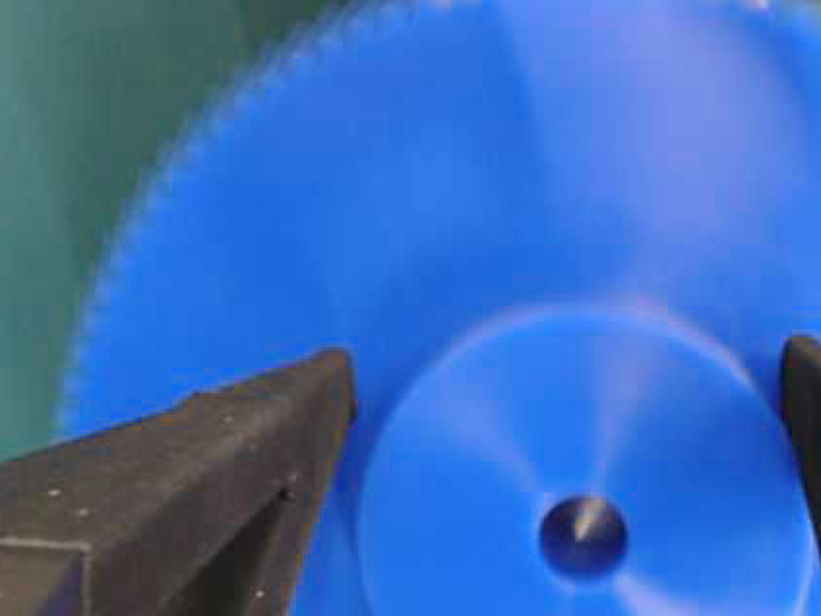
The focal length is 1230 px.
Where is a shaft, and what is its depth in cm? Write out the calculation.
Pixel: (585, 533)
Endpoints: (544, 557), (622, 518)
Apparent size = sqrt((622 - 544)**2 + (557 - 518)**2) = 87 px
Actual size ~ 1.2 cm
Depth = focal length * actual size / apparent size = 1230 * 1.2 / 87 = 17.0 cm
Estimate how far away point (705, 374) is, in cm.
16.1
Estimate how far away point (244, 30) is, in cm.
26.9
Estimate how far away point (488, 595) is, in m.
0.164
